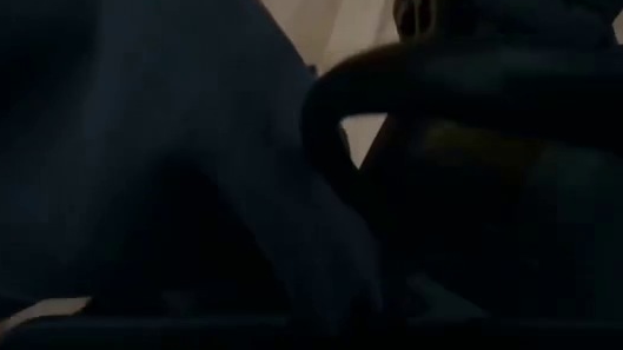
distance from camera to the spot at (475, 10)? Measured from the camera, the spot at (475, 10) is 0.138 m away.
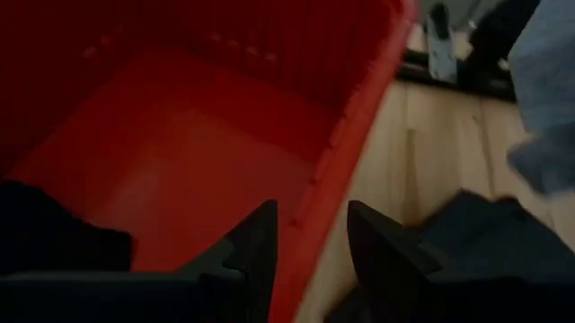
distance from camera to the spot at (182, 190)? Measured from the camera, the spot at (182, 190) is 0.382 m away.
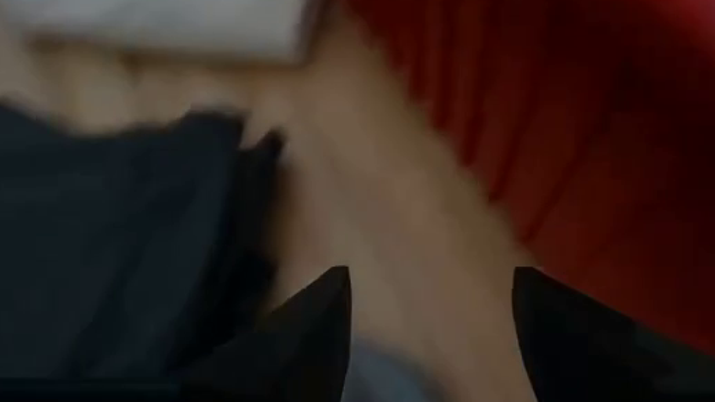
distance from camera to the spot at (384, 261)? Measured from the camera, the spot at (384, 261) is 0.315 m away.
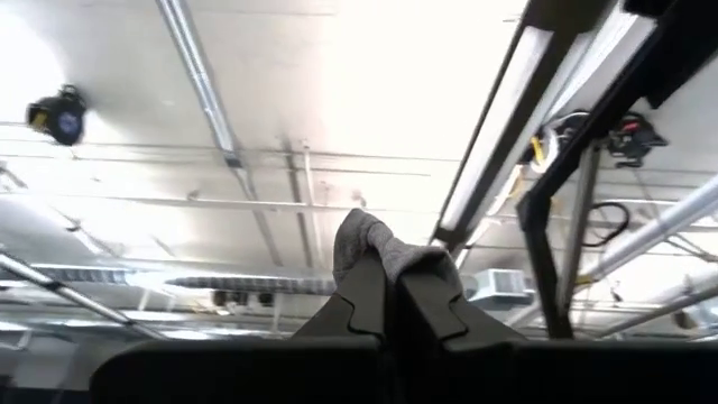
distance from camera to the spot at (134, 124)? Measured from the camera, the spot at (134, 124) is 2.213 m away.
